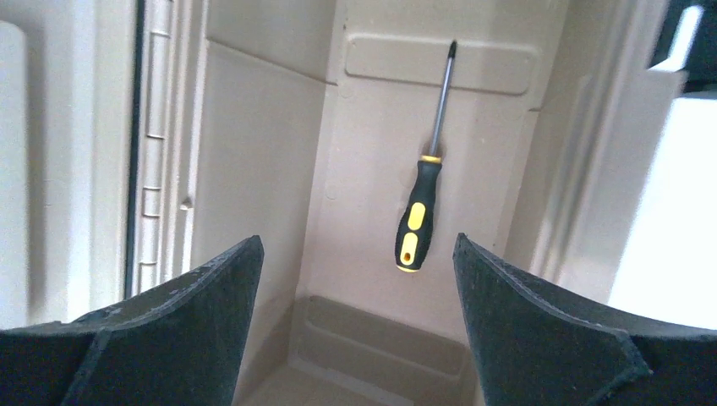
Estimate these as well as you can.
depth of the spot at pixel (9,150)
Measure in centimetres. -> 17.7
depth of the spot at pixel (270,179)
Measure in centimetres. -> 29.7
depth of the spot at pixel (465,36)
Measure in centimetres. -> 30.7
depth of the spot at pixel (401,135)
Measure in centimetres. -> 33.6
depth of the spot at pixel (576,143)
Measure in centimetres. -> 14.6
depth of the spot at pixel (155,231)
Measure in centimetres. -> 22.7
